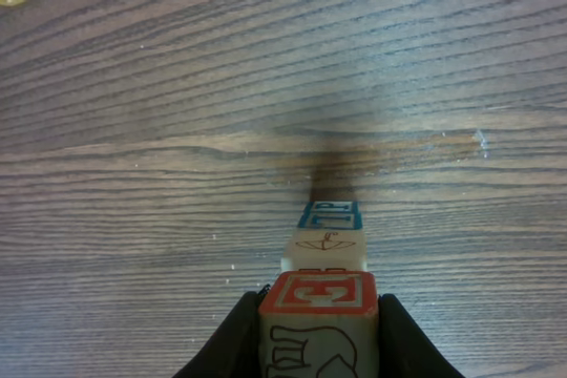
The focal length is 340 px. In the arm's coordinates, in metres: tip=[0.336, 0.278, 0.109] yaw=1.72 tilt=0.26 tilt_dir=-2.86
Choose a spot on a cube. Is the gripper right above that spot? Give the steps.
Cube: pixel (318, 309)
Where the gripper would land: (330, 312)
Error right in the image ~ -0.003 m
Error up in the image ~ 0.009 m
Image right, in the arm's axes = (cos(yaw), sin(yaw)) = (cos(1.72), sin(1.72)) = (-0.149, 0.989)
Image up, in the arm's axes = (-sin(yaw), cos(yaw)) = (-0.989, -0.149)
Move = error right * image right + error up * image up = -0.003 * (-0.149, 0.989) + 0.009 * (-0.989, -0.149) = (-0.008, -0.004) m
Goal = tip + move = (0.336, 0.278) + (-0.008, -0.004) = (0.328, 0.274) m
Distance to move = sqrt((-0.008)**2 + (-0.004)**2) = 0.009 m
Lined up (within 0.02 m)? 0.009 < 0.02, so yes
